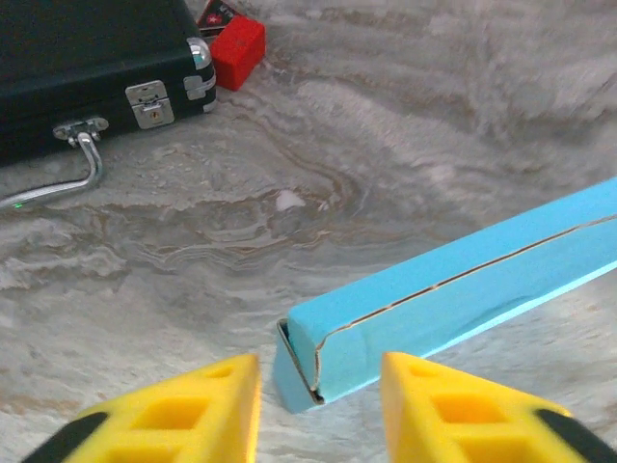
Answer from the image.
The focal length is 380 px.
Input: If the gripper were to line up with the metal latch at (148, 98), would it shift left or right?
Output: left
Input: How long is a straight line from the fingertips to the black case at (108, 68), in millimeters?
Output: 253 millimeters
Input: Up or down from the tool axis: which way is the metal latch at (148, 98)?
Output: up
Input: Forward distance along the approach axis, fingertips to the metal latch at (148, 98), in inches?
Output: 8.5 inches
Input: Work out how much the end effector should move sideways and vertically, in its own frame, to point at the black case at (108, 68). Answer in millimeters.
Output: left: 140 millimeters, then up: 63 millimeters
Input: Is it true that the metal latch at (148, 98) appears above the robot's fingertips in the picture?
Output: yes
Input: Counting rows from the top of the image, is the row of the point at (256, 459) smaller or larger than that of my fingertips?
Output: larger
